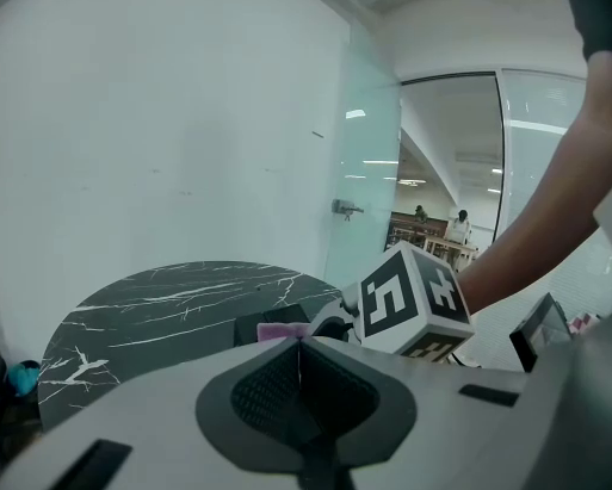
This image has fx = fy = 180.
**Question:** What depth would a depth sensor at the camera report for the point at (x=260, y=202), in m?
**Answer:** 0.812

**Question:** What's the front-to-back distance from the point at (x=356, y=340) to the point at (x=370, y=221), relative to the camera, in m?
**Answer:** 1.183

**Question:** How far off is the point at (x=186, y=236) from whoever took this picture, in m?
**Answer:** 0.633

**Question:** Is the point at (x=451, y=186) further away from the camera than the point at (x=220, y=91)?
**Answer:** yes

